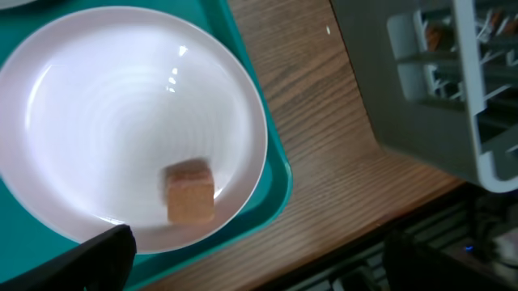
the white plate seen at (130,99) left/right of gripper	left
gripper approach offset of the white plate seen at (130,99)	0.122 meters
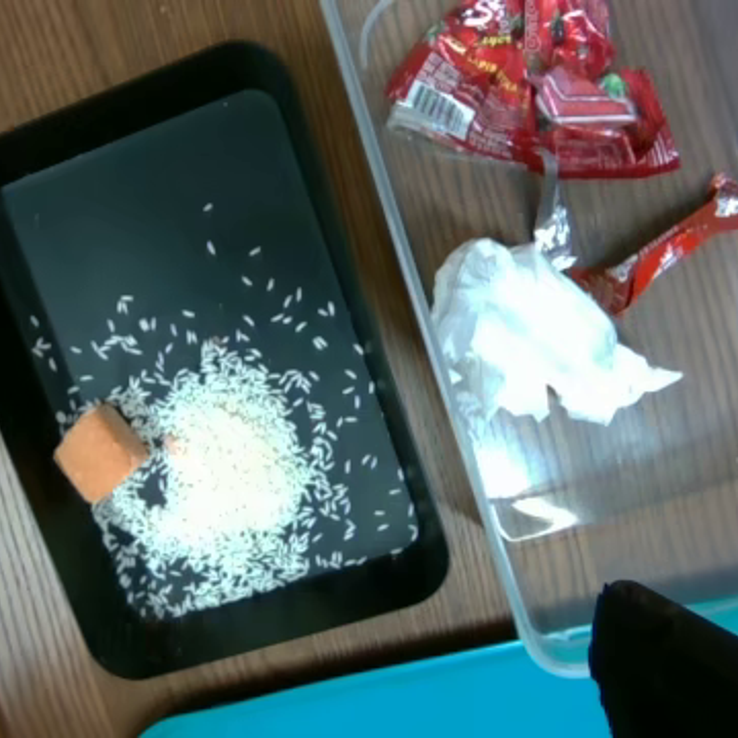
the red wrapper seen at (511,50) left/right of gripper	right
gripper approach offset of the red wrapper seen at (511,50)	0.256 meters
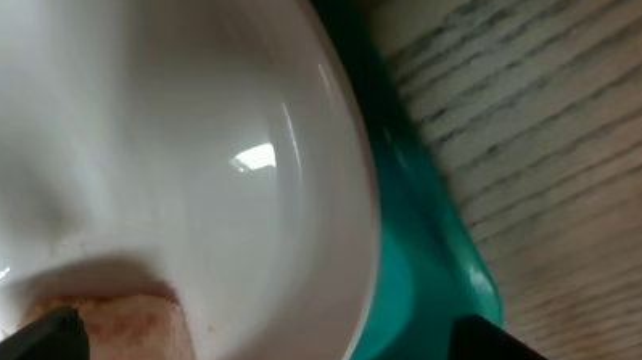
the white plate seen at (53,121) left/right of gripper	left
gripper approach offset of the white plate	0.017 meters
